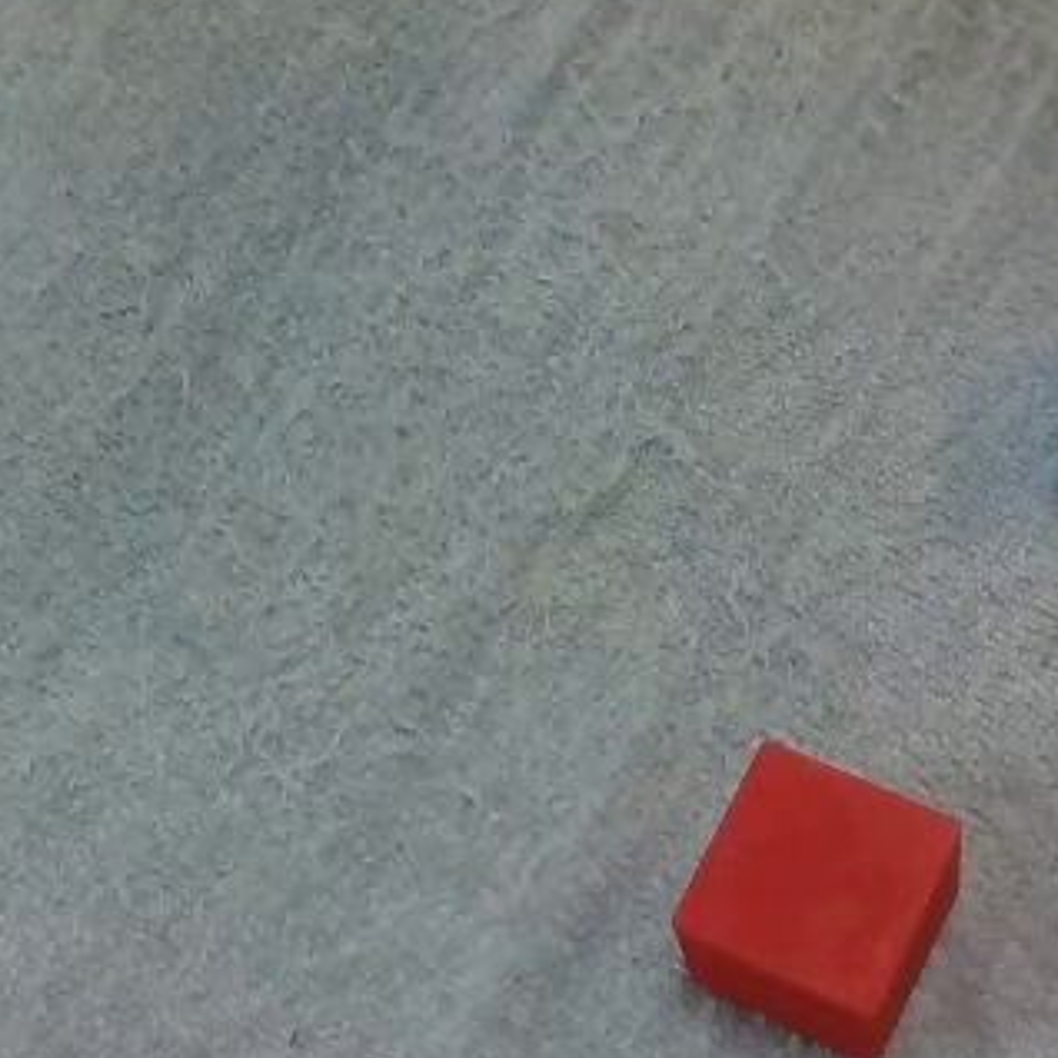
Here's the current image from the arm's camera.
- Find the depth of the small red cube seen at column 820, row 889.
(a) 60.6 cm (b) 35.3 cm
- (b) 35.3 cm
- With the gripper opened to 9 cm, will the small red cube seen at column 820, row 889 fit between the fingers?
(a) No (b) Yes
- (b) Yes
